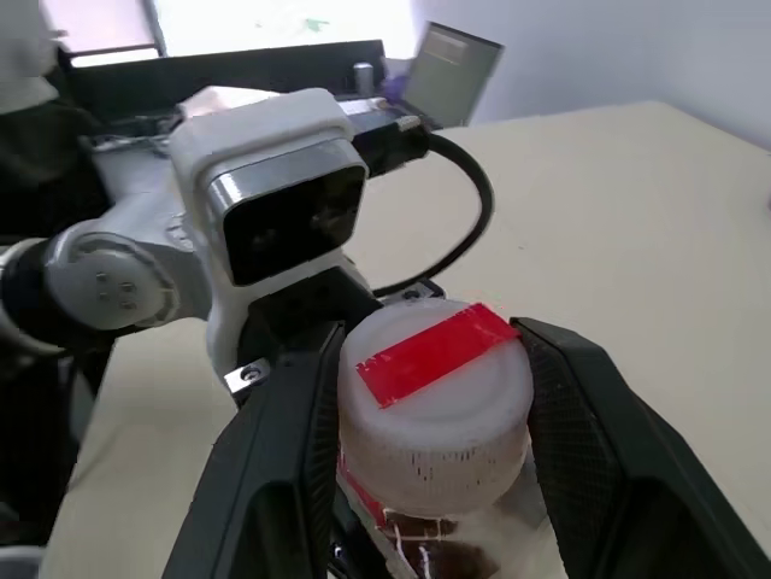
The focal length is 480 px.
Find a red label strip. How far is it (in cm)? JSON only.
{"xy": [427, 356], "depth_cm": 9.0}
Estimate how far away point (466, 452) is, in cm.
8.1
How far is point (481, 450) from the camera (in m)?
0.082
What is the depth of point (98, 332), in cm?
23.5
